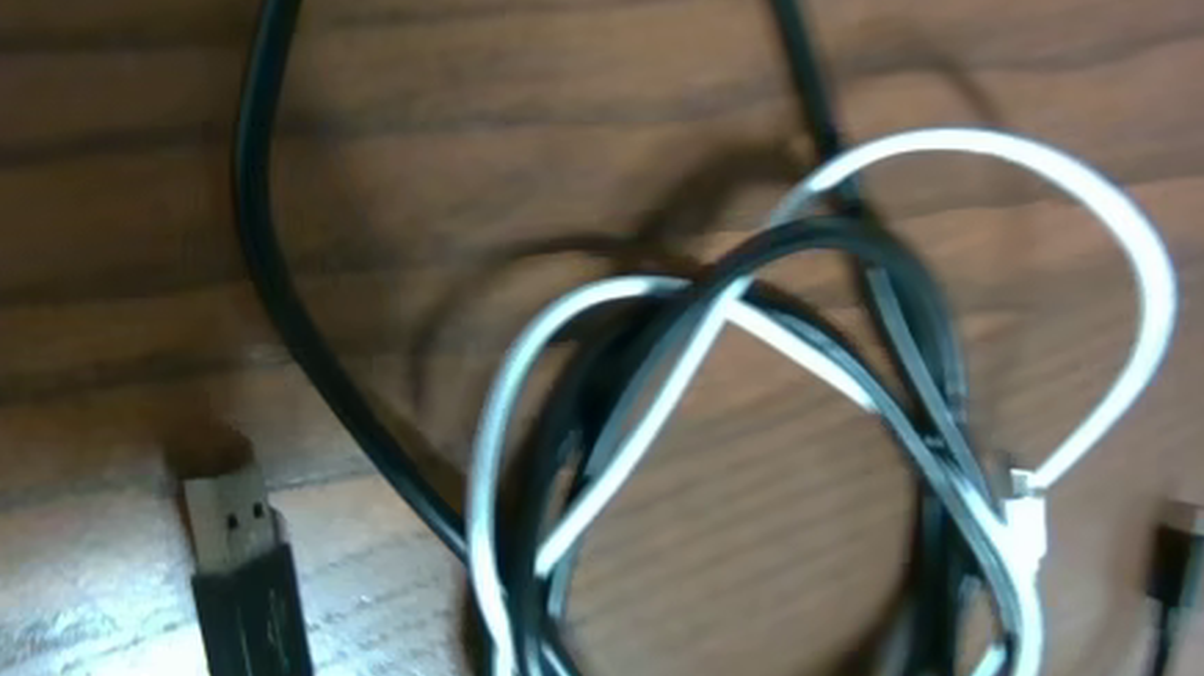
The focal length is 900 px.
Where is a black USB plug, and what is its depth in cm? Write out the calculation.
Location: (244, 580)
Edge pixels: (202, 637), (302, 617)
Apparent size = √((302 - 202)² + (637 - 617)²) = 102 px
Physical size ≈ 1.4 cm
Depth = focal length × physical size / apparent size = 900 × 1.4 / 102 = 12.4 cm
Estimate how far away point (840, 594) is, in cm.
18.0
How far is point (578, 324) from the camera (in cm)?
14.1
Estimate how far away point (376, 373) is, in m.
0.130
